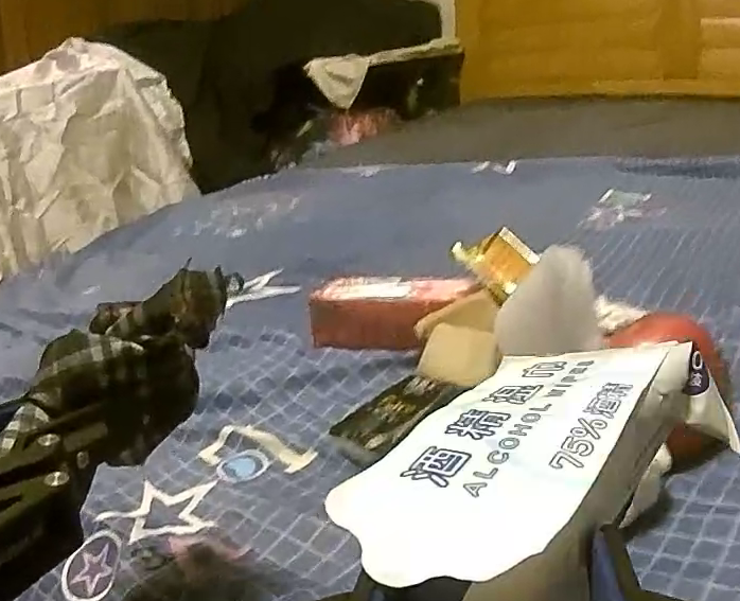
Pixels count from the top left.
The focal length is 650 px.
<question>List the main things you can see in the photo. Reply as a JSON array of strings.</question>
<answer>["white alcohol wipes packet", "red box", "gold-coloured packet", "round red object", "dark flat packet", "blue patterned bedding", "dark plaid fabric", "crumpled white material"]</answer>
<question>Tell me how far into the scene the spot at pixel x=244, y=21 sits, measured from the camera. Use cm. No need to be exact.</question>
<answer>209</answer>
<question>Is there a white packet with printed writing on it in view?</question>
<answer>Yes, there is.</answer>
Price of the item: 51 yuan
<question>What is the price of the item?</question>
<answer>51 yuan</answer>
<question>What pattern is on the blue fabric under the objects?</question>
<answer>It has a grid of pale lines along with star shapes and other printed designs.</answer>
